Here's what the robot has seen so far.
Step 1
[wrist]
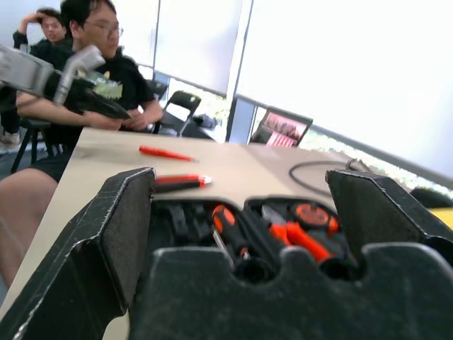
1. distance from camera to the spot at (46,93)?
Roughly 0.435 m.
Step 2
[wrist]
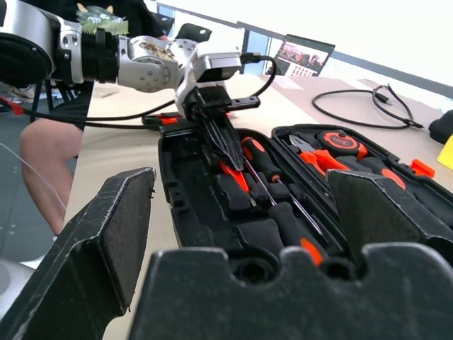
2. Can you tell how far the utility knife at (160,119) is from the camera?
Roughly 0.398 m.
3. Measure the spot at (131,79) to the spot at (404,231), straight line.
Roughly 0.335 m.
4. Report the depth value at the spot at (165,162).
Roughly 0.293 m.
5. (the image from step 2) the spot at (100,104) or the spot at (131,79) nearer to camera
The spot at (131,79).
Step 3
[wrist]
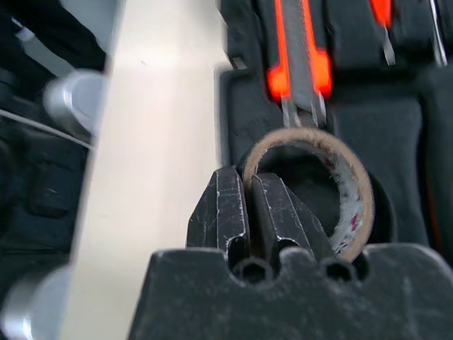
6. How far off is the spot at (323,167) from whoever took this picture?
Roughly 0.108 m.
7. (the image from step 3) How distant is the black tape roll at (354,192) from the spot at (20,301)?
Roughly 0.298 m.
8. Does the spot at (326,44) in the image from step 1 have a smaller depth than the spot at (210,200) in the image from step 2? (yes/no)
No.
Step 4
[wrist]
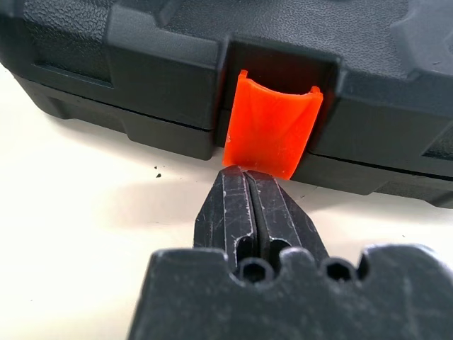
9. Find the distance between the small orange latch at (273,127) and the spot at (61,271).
Roughly 0.089 m.
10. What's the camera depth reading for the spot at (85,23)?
Roughly 0.083 m.
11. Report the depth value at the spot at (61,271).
Roughly 0.098 m.
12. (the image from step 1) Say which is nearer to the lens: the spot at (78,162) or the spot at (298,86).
The spot at (78,162).
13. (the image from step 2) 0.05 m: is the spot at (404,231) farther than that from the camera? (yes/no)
Yes.
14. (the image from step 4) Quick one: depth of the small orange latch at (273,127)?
Roughly 0.088 m.
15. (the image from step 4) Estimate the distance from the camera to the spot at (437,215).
Roughly 0.127 m.
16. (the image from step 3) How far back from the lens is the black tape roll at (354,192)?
Roughly 0.098 m.
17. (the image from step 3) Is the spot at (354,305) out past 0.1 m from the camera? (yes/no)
No.
